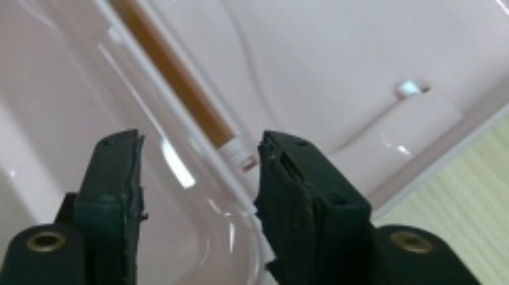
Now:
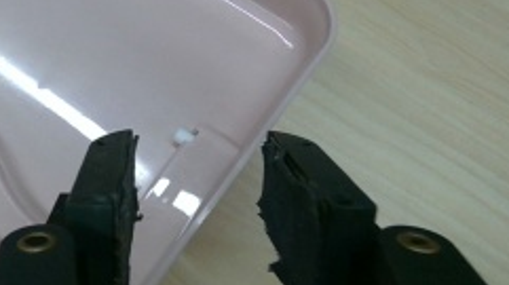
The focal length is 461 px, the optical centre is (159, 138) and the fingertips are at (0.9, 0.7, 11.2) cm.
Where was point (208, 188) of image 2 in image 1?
[426, 144]
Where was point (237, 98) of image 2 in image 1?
[465, 70]
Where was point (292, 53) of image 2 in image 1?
out of view
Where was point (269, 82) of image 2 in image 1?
[497, 64]
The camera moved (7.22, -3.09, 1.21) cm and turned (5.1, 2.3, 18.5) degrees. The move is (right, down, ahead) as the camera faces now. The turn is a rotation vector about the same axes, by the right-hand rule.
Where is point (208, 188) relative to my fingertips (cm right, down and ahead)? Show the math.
Same point in image 1: (426, 144)
Lens distortion: small
With the camera's turn undone = (426, 144) rotated by (-5.1, -2.3, -18.5) degrees = (396, 104)
Parallax in x = 396 - 208 = 188 px
Pixels from centre = 396 - 159 = 237 px
Depth = (focal length * move right - pixels from centre * move ahead) / parallax = (461 * 7.22 - 237 * 1.21) / 188 = (3328.42 - 286.77) / 188 = 3041.65 / 188 = 16.2 cm
Right of the camera = (x - centre x) * depth / focal length = (208 - 159) * 16.2 / 461 = 1.7 cm
Down from the camera = (y - centre y) * depth / focal length = (188 - 138) * 16.2 / 461 = 1.8 cm
Offset = (right, down, depth) - fingertips = (1.7, 1.8, 16.2) - (0.9, 0.7, 11.2) = (0.8, 1.1, 5.0) cm
Between the fingers? no
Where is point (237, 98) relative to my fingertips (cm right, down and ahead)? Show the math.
Same point in image 1: (465, 70)
Lens distortion: small
With the camera's turn undone = (465, 70) rotated by (-5.1, -2.3, -18.5) degrees = (405, 25)
Parallax in x = 405 - 237 = 168 px
Pixels from centre = 405 - 159 = 246 px
Depth = (focal length * move right - pixels from centre * move ahead) / parallax = (461 * 7.22 - 246 * 1.21) / 168 = (3328.42 - 297.66) / 168 = 3030.76 / 168 = 18.0 cm
Right of the camera = (x - centre x) * depth / focal length = (237 - 159) * 18.0 / 461 = 3.0 cm
Down from the camera = (y - centre y) * depth / focal length = (98 - 138) * 18.0 / 461 = -1.6 cm
Offset = (right, down, depth) - fingertips = (3.0, -1.6, 18.0) - (0.9, 0.7, 11.2) = (2.1, -2.3, 6.8) cm
Between the fingers? no
